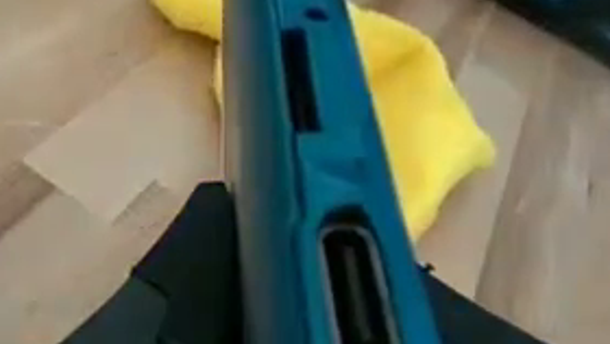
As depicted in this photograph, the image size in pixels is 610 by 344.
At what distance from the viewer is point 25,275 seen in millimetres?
239

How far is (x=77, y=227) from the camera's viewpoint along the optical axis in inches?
10.30

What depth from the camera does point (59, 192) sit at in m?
0.267

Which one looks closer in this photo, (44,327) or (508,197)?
(44,327)

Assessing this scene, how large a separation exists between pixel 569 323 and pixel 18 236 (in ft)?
0.826

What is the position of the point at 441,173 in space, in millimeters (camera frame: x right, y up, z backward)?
(61, 0, -341)

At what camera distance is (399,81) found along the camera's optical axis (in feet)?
1.169

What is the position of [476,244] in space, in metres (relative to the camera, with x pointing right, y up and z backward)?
(0.081, -0.034, -0.362)

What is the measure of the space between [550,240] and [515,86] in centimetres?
14.2

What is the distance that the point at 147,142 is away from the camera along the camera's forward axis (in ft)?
1.011

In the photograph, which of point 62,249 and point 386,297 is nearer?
point 386,297

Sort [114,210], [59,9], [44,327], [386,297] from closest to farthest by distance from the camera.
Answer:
[386,297] → [44,327] → [114,210] → [59,9]

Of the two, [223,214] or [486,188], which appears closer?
[223,214]

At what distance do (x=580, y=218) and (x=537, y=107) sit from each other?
0.322ft

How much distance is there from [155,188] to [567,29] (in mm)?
408

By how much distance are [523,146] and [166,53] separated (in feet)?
0.732

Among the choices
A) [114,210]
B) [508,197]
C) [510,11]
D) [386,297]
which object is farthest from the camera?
[510,11]

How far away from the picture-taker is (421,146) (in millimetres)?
343

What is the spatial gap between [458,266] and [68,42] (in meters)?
0.214

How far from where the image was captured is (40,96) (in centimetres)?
29.6

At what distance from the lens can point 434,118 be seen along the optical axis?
354mm

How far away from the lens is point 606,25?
1.882 ft

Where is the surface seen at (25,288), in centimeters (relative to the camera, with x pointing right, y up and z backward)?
(-9.6, -4.0, -23.5)
